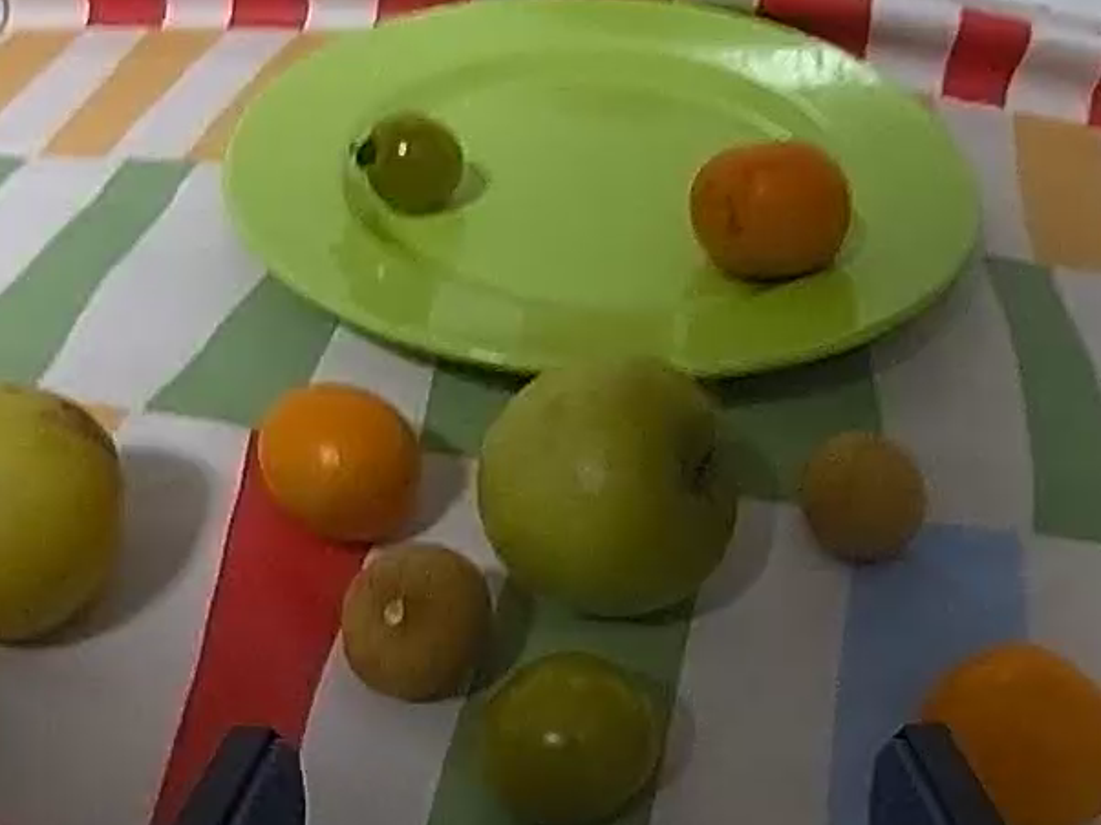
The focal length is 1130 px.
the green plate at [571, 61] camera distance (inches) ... 14.8
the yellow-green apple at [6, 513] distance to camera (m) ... 0.181
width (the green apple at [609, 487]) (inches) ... 1.9
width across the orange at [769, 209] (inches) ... 1.7
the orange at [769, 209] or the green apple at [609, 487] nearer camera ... green apple
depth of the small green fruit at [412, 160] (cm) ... 29.9
